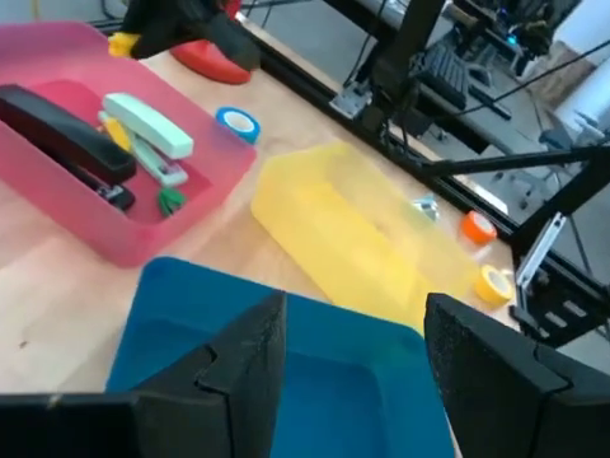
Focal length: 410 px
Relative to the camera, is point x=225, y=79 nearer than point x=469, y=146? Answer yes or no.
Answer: yes
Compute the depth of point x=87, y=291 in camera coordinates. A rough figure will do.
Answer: Point x=87, y=291 has a depth from the camera of 329 mm.
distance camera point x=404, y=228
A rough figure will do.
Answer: The distance from the camera to point x=404, y=228 is 570 mm.
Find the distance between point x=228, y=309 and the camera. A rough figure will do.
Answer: From the lens, point x=228, y=309 is about 349 mm away.
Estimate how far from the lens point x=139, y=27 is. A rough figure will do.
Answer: Measured from the camera, point x=139, y=27 is 379 mm away.
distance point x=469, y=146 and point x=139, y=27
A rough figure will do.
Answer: Point x=469, y=146 and point x=139, y=27 are 886 mm apart.
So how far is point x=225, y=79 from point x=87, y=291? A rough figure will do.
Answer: Between point x=225, y=79 and point x=87, y=291, the distance is 445 mm.
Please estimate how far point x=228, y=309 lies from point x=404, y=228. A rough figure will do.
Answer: distance from point x=228, y=309 to point x=404, y=228 is roughly 308 mm
